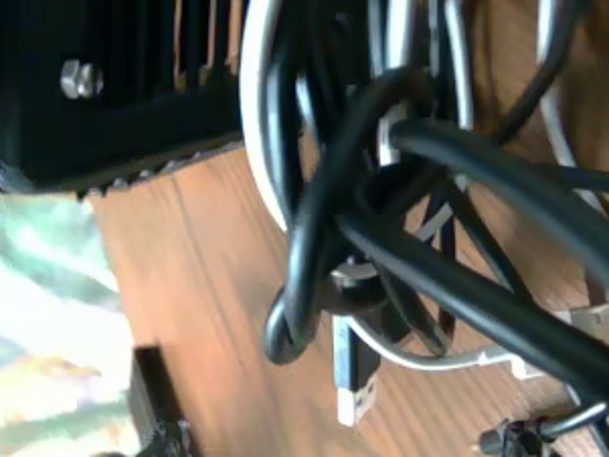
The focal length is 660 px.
What's the camera depth reading for the spot at (474, 13)? -> 18.8 cm
From where this photo was taken, how far away is the spot at (597, 73)? -> 15.1 cm
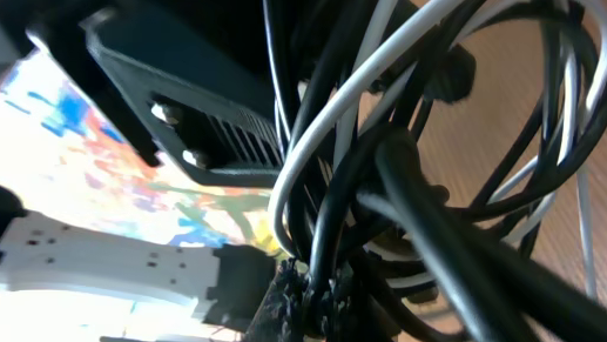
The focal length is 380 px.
What's the camera depth reading for the spot at (336, 212)? -> 8.3 cm
From where this photo was taken, how far away is the spot at (54, 196)? -> 115.6 cm
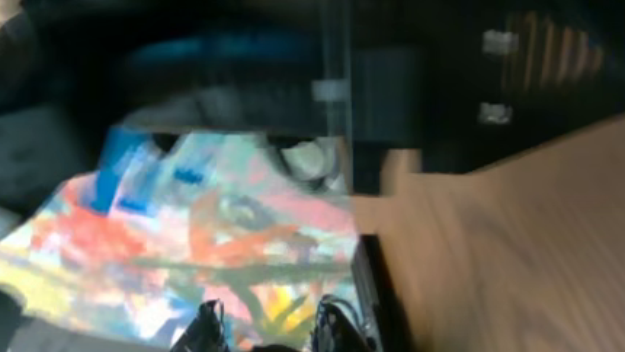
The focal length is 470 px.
What's the camera depth reading for the spot at (23, 19)? -> 15.4 cm
From where this photo was taken, how far away is the spot at (156, 79)? -> 16.5 cm
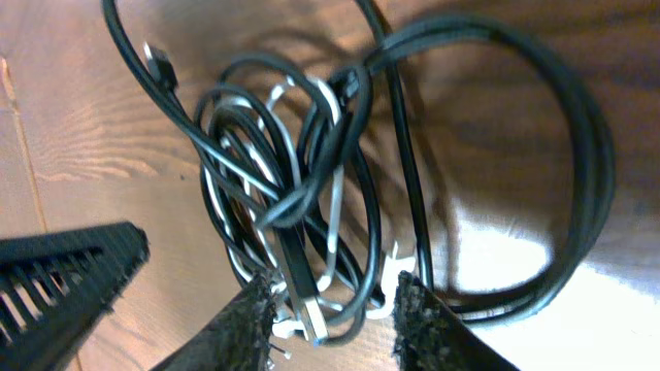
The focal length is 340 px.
What's the camera depth reading for the spot at (552, 242)? -> 10.4 cm
From where this photo was taken, how far away is the spot at (522, 331)? -> 11.5 cm
